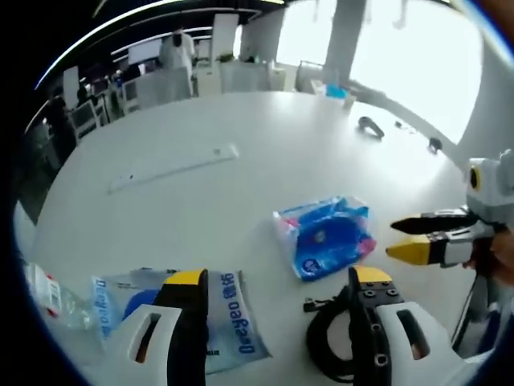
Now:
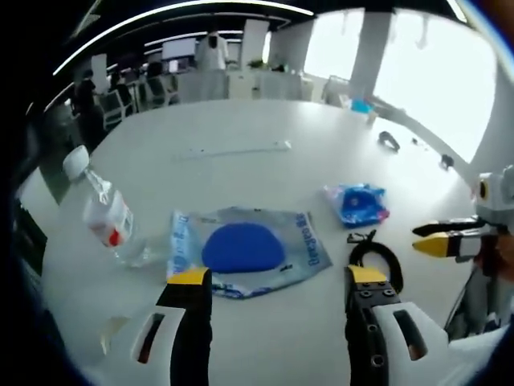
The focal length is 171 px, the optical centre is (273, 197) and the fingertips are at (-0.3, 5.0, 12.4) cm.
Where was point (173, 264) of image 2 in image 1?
[102, 334]
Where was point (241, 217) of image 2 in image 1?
[154, 281]
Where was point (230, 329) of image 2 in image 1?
out of view
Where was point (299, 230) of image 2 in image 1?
[225, 303]
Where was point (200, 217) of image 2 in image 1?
[115, 281]
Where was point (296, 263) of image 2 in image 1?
[224, 348]
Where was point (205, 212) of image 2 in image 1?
[119, 274]
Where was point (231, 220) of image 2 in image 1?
[145, 285]
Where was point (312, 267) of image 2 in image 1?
[246, 355]
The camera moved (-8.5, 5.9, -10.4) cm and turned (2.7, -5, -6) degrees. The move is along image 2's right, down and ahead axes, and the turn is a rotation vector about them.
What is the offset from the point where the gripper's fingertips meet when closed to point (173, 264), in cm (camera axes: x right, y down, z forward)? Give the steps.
Same point in image 1: (102, 334)
Lens distortion: too large to triangulate
Estimated depth ≈ 17.8 cm
Right of the camera ≈ -12.7 cm
Down from the camera ≈ 8.5 cm
From the fingertips = (right, down, depth) - fingertips = (-12.7, 8.5, 17.8) - (-0.3, 5.0, 12.4) = (-12.4, 3.5, 5.4) cm
Between the fingers? no
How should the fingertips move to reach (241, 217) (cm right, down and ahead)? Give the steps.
Same point in image 1: (154, 281)
Lens distortion: too large to triangulate
Estimated depth ≈ 25.2 cm
Right of the camera = (x - centre x) × depth / focal length = (241 - 273) × 25.2 / 171 = -4.7 cm
Down from the camera = (y - centre y) × depth / focal length = (217 - 197) × 25.2 / 171 = 2.9 cm
From the fingertips = (right, down, depth) - fingertips = (-4.7, 2.9, 25.2) - (-0.3, 5.0, 12.4) = (-4.4, -2.1, 12.8) cm
Between the fingers? no
